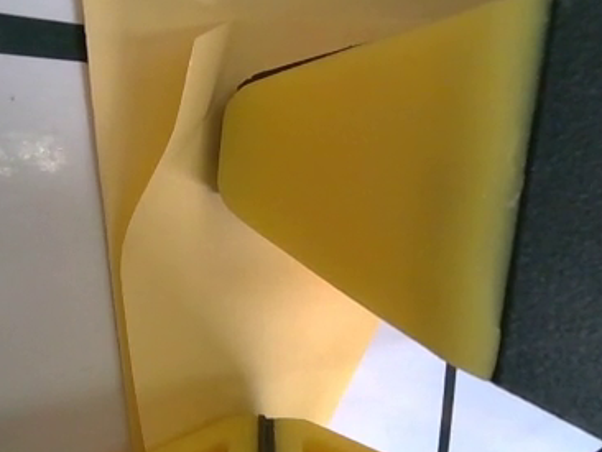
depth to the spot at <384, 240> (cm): 6.4
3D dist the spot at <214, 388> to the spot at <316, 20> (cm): 5.4
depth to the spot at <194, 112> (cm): 8.1
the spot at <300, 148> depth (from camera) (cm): 7.2
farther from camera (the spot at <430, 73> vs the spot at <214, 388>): spot at <214, 388>
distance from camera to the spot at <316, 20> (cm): 9.3
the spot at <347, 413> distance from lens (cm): 11.2
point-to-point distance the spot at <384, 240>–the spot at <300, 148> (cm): 1.5
